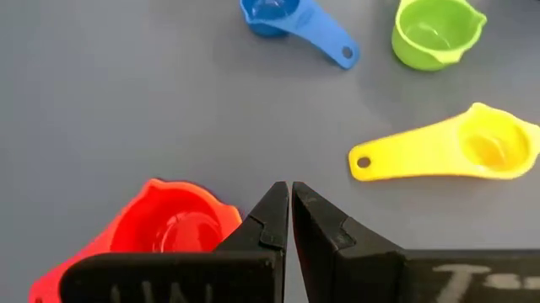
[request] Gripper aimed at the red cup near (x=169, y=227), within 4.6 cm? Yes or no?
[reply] no
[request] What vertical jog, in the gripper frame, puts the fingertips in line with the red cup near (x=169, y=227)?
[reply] down 6.4 cm
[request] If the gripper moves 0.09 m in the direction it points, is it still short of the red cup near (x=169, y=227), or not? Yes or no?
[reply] no
